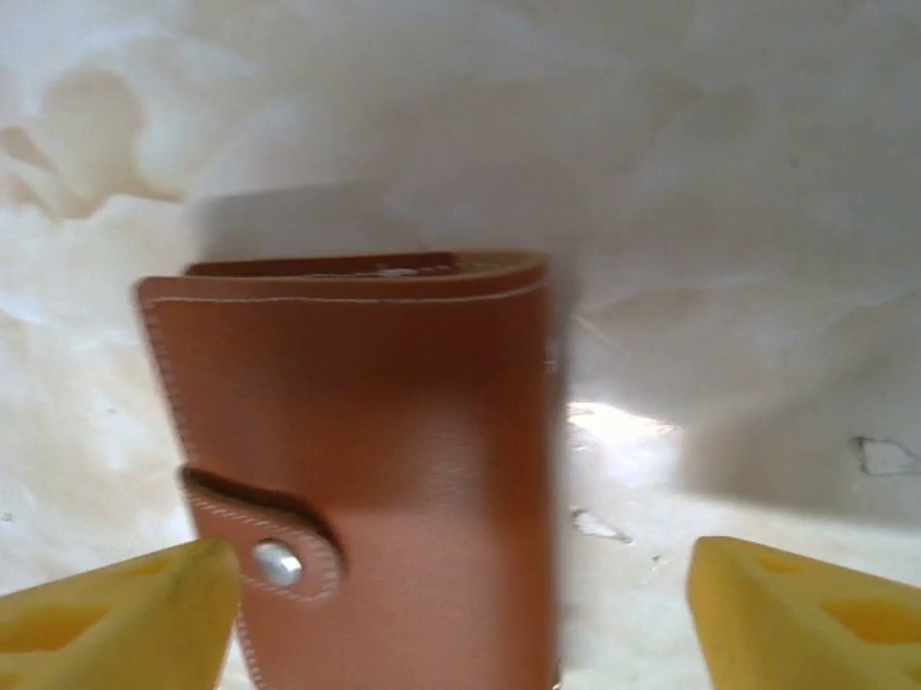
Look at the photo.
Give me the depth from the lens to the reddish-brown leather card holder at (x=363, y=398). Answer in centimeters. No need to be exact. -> Close to 9 cm.
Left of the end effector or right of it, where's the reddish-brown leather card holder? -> Left.
